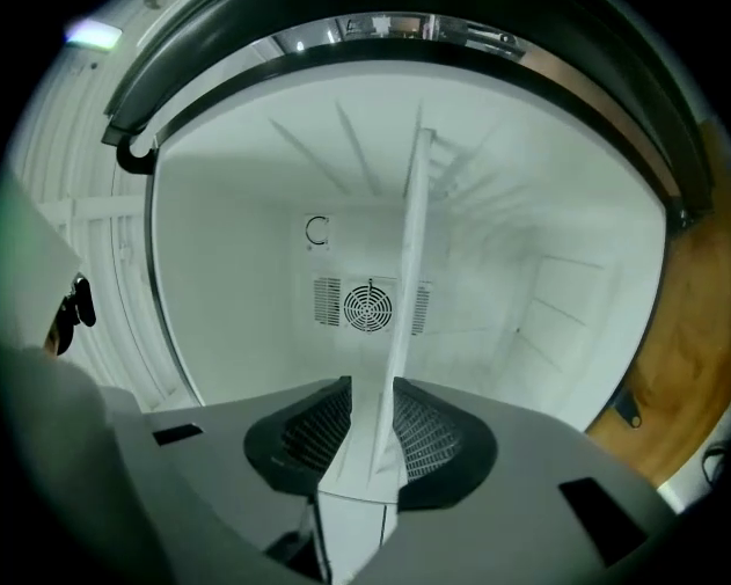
distance camera to the round fan grille at (368, 305): 28.2 centimetres
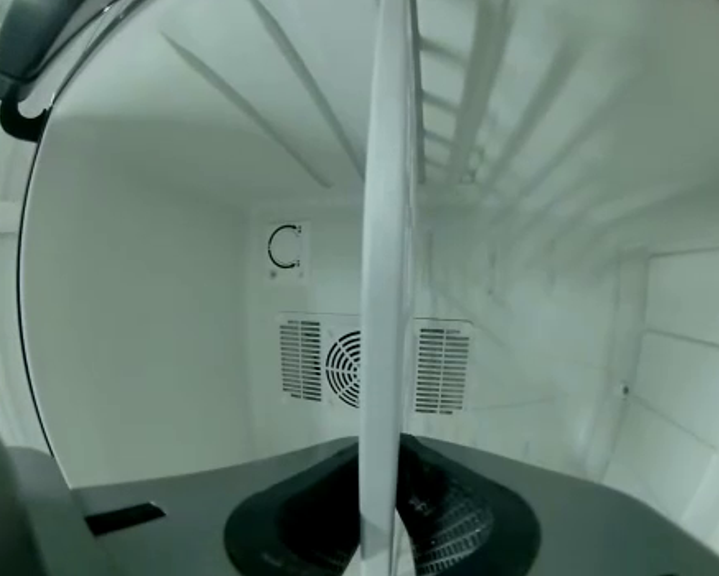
distance camera to the shelf at (387, 270): 7.3 centimetres
